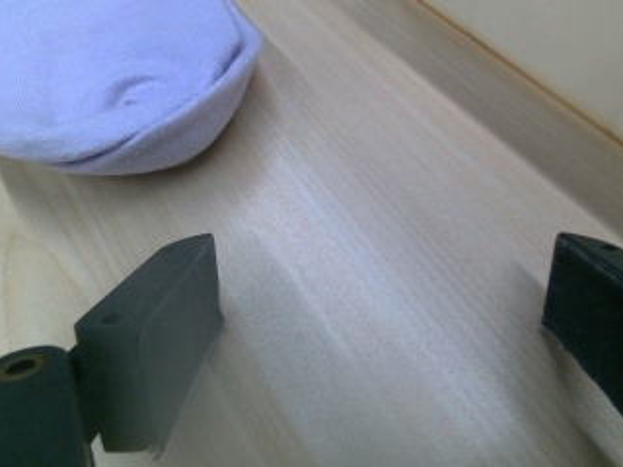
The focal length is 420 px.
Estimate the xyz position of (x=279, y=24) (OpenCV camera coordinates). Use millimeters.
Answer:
(-12, -78, 158)

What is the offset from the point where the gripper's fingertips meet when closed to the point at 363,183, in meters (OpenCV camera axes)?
(-0.003, -0.021, 0.009)

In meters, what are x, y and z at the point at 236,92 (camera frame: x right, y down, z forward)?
(-0.021, -0.040, 0.122)

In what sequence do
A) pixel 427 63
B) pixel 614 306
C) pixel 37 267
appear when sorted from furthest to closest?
pixel 427 63 → pixel 37 267 → pixel 614 306

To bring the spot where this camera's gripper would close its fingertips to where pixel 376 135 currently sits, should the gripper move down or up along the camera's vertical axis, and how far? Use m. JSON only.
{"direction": "up", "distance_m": 0.037}

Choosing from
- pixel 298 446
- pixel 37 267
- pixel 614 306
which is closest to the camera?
pixel 614 306

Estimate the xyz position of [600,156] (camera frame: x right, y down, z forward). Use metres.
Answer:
(0.085, -0.023, 0.118)

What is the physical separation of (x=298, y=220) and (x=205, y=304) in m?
0.040

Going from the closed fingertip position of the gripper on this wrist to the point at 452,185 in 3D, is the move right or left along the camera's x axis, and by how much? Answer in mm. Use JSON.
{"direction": "right", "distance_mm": 22}

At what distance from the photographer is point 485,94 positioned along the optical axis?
5.23 inches

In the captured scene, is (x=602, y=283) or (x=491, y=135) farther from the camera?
(x=491, y=135)

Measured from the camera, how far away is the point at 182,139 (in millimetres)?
116

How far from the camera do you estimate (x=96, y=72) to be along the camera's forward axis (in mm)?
132

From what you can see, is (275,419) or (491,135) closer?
(275,419)

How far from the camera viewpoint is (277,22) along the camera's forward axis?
0.521 feet

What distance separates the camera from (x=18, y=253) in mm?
118

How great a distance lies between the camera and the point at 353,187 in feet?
0.394

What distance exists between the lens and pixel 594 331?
70 millimetres

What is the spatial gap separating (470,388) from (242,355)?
5.3cm

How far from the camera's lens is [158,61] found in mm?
133

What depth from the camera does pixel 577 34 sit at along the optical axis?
0.359ft

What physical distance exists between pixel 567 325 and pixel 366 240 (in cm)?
5.1

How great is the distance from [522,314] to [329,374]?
4.8 cm

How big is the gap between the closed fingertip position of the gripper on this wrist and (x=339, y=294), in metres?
0.015

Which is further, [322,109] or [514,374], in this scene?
[322,109]

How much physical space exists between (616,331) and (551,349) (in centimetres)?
3.1

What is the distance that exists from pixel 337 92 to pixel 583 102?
7.5 cm
